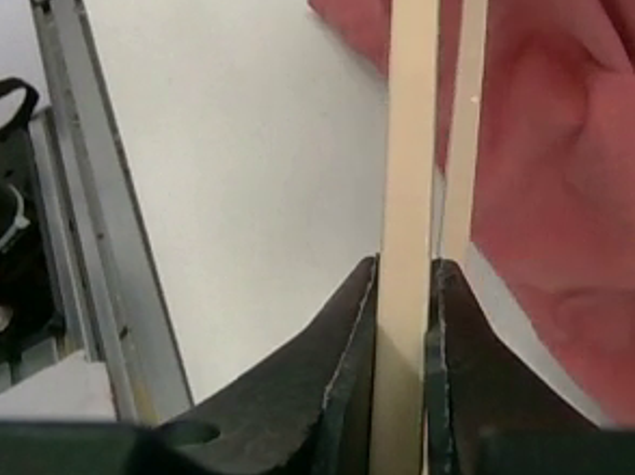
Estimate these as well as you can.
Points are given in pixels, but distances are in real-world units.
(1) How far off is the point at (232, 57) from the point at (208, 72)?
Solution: About 0.8 inches.
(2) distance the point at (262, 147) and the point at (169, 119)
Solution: About 3.4 inches.
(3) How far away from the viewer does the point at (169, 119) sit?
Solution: About 24.2 inches.
